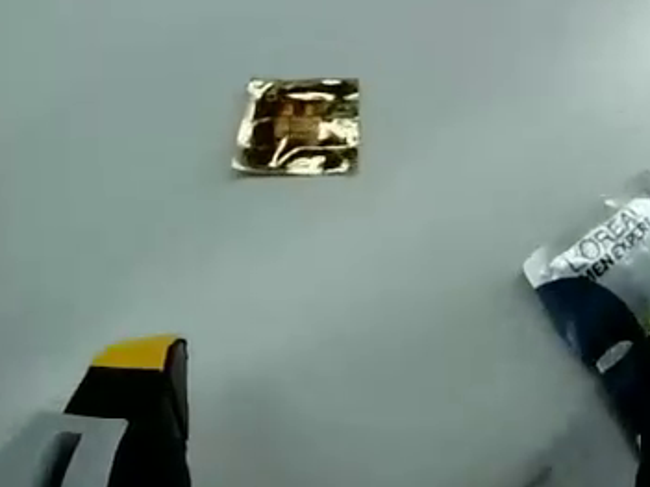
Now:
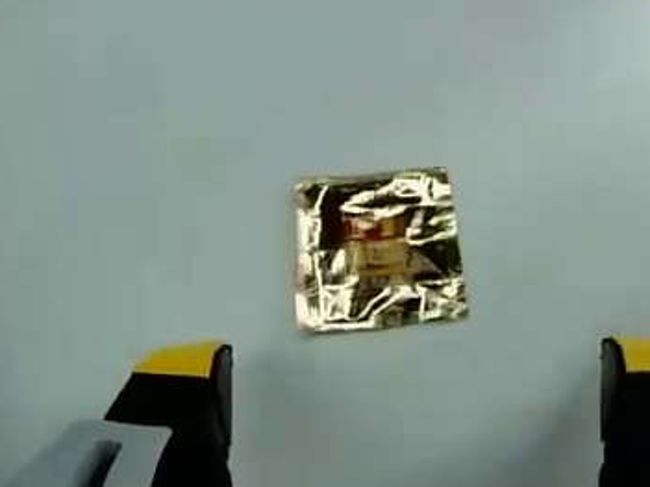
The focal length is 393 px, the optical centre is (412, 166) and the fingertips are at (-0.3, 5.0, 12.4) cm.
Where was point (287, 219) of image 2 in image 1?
[238, 105]
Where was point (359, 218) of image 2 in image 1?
[290, 101]
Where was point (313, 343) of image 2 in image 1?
[242, 180]
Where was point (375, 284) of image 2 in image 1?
[293, 144]
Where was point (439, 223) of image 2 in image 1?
[347, 110]
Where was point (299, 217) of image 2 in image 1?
[246, 103]
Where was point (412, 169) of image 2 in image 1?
[334, 78]
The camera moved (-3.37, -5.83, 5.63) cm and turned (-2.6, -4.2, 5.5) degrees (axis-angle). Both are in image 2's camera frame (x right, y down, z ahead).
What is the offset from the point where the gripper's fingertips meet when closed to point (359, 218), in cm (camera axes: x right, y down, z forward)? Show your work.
Match in image 1: (290, 101)
Lens distortion: small
With the camera's turn undone = (290, 101) rotated by (2.6, 4.2, -5.5) degrees = (314, 95)
Disparity in y = 95 - 218 = -123 px
Pixels from centre = 95 - 166 = -71 px
Depth = (focal length * move down - pixels from centre * move ahead) / disparity = (393 * (-5.83) - (-71) * 5.63) / (-123) = (-2291.19 - (-399.73)) / (-123) = -1891.46 / (-123) = 15.4 cm
Right of the camera = (x - centre x) * depth / focal length = (359 - 412) * 15.4 / 393 = -2.1 cm
Down from the camera = (y - centre y) * depth / focal length = (218 - 166) * 15.4 / 393 = 2.0 cm
From the fingertips = (right, down, depth) - fingertips = (-2.1, 2.0, 15.4) - (-0.3, 5.0, 12.4) = (-1.8, -3.0, 3.0) cm
If I closed now, would that point be between the fingertips? no
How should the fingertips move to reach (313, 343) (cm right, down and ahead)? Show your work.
Match in image 1: (242, 180)
Lens distortion: too large to triangulate
Estimated depth: about 13.0 cm
Right of the camera: about -3.6 cm
Down from the camera: about 6.5 cm
From the fingertips = (right, down, depth) - fingertips = (-3.6, 6.5, 13.0) - (-0.3, 5.0, 12.4) = (-3.3, 1.5, 0.6) cm
If I closed now, would that point be between the fingertips? maybe
